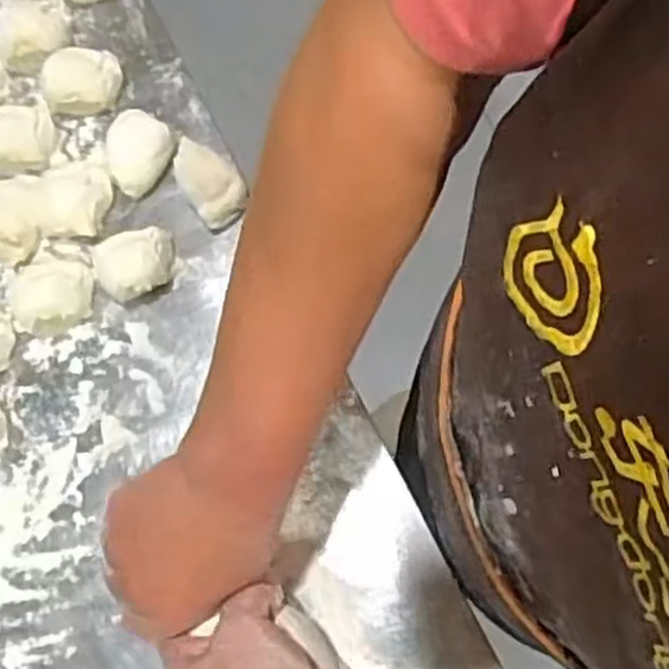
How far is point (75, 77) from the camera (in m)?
0.595
